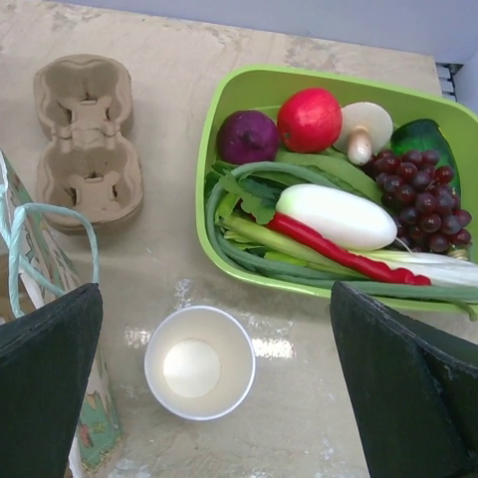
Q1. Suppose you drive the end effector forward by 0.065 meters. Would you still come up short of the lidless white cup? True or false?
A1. true

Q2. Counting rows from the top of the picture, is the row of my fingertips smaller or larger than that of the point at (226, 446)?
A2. smaller

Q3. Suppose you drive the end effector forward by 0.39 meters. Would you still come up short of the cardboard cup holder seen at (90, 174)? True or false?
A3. false

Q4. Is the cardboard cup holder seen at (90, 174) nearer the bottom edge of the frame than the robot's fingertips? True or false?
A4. false

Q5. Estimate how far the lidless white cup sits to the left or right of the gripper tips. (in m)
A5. 0.020 meters left

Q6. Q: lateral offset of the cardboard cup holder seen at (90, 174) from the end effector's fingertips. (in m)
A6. 0.145 meters left

